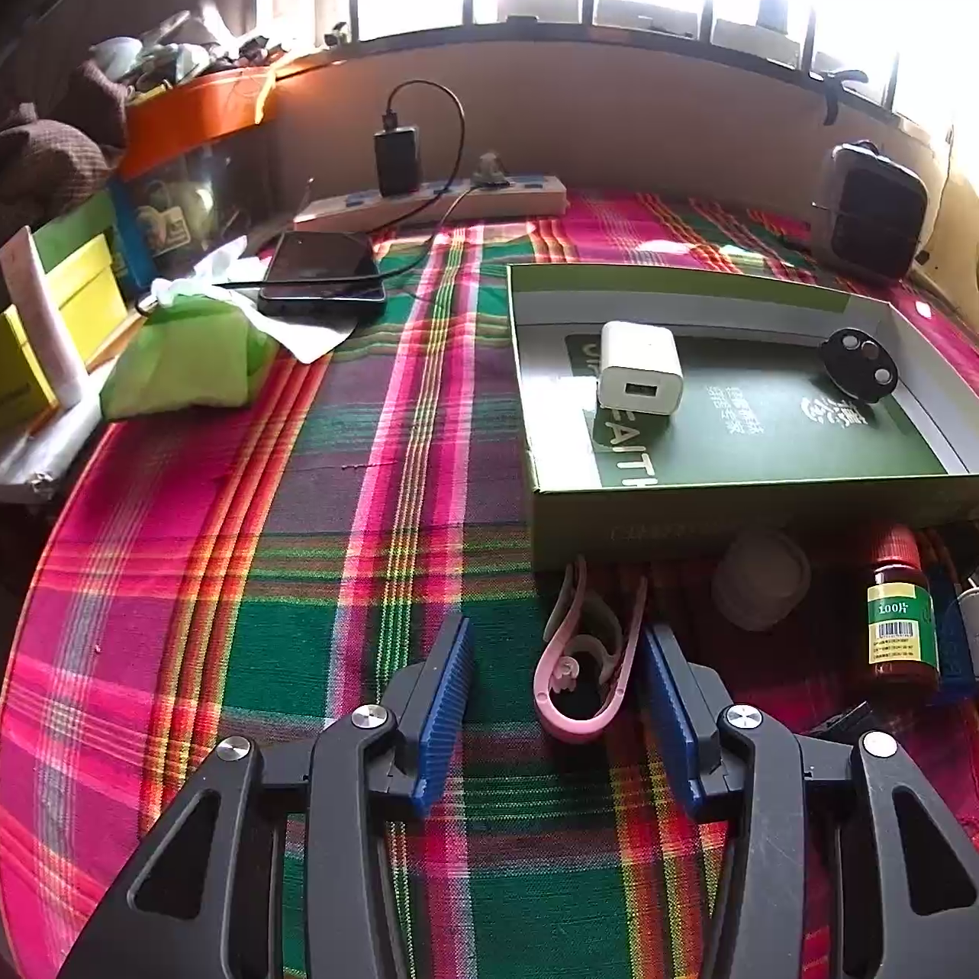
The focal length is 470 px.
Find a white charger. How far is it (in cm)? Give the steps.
Location: (639, 368)
Edges: (599, 364), (682, 373)
Size in the image = √((682 − 599)² + (373 − 364)²) = 83 px
Real size ≈ 3.2 cm
Depth = focal length × real size ÷ size in the image = 470 × 3.2 ÷ 83 = 18.1 cm
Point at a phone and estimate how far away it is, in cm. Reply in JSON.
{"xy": [321, 273], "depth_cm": 23.5}
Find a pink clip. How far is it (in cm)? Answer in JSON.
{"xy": [588, 661], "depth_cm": 12.1}
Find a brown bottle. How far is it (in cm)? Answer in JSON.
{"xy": [900, 624], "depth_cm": 9.8}
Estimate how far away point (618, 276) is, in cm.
20.9
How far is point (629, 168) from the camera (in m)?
0.452
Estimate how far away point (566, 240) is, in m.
0.316
